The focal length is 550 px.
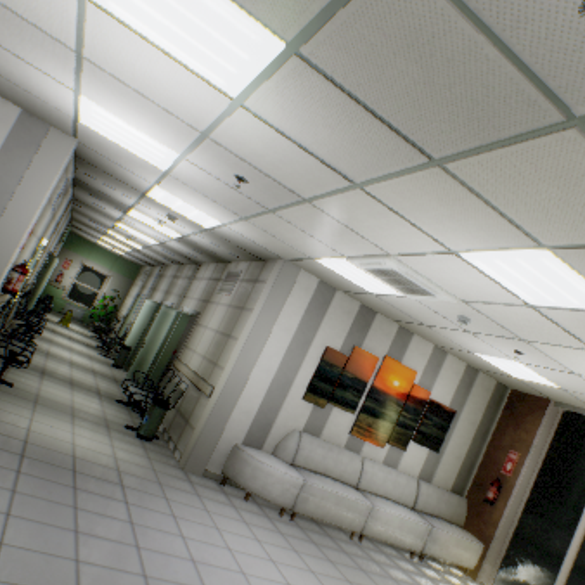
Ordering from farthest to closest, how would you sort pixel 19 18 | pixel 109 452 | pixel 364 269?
pixel 109 452 > pixel 364 269 > pixel 19 18

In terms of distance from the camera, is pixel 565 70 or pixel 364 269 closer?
pixel 565 70

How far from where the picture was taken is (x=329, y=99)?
316 cm

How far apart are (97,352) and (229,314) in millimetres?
9216

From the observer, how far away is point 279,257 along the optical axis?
8.21 meters

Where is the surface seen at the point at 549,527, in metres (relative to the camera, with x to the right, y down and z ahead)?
(4.04, 3.69, 7.96)

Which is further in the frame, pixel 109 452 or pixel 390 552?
pixel 390 552

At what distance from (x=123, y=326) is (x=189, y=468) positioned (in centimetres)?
1384

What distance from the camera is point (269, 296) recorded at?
8113mm

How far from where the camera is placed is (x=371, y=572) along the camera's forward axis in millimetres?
6613

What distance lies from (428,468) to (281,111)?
7.42 m

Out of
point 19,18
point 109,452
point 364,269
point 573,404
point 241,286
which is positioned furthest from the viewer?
point 241,286

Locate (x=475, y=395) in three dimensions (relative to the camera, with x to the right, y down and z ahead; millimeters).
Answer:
(3323, 1878, 9521)

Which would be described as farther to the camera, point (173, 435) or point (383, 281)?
point (173, 435)

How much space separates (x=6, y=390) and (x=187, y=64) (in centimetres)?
612

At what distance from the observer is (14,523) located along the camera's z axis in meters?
4.22

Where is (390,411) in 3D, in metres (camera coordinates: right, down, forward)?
(1.64, 1.97, 8.83)

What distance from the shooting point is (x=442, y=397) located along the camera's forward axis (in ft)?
30.4

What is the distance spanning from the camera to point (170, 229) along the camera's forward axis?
34.9 feet

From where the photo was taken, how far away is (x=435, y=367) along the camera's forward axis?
9.20 metres

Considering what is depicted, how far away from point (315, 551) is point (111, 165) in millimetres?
5528

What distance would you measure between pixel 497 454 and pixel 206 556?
624 cm

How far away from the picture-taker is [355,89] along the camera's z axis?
9.58ft
